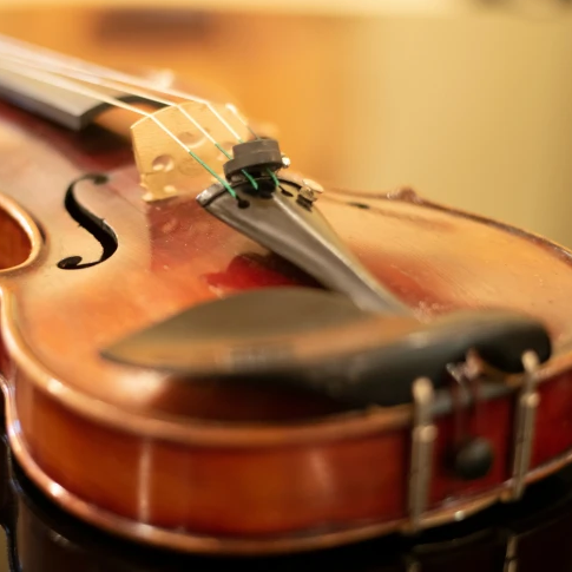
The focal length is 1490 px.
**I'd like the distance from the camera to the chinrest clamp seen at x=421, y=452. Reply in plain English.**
About 0.469 m.

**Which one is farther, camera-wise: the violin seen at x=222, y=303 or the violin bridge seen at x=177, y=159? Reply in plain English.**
The violin bridge sits farther back.

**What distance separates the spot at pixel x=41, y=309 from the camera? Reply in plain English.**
About 0.536 m from the camera.

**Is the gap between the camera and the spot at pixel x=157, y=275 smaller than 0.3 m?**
Nope.

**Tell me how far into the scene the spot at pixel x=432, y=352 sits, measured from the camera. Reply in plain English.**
Around 0.462 m.

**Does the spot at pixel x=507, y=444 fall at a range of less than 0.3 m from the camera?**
Nope.

